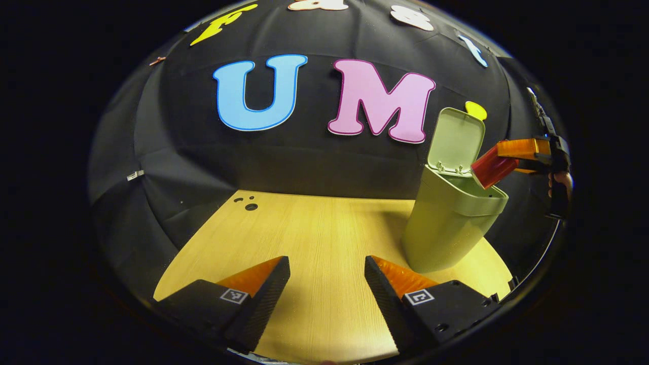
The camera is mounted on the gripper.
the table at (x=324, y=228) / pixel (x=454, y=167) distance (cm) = 46
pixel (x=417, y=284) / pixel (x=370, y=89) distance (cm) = 52
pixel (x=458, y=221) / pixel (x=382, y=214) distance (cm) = 38
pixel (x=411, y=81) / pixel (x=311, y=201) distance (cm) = 64
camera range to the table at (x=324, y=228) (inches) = 20
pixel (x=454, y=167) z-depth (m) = 0.36
